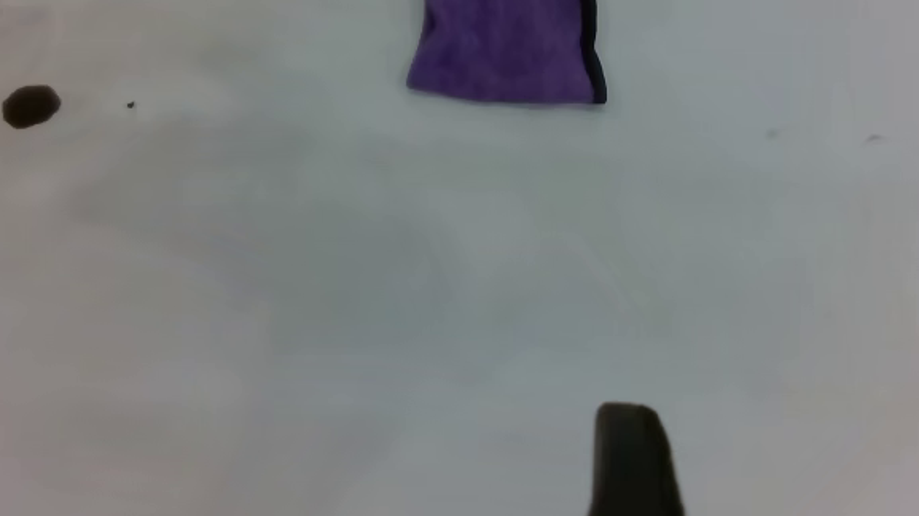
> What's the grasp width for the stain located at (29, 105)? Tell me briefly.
Somewhere near 0.032 m.
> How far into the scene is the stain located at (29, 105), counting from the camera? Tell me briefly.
Depth: 0.556 m.
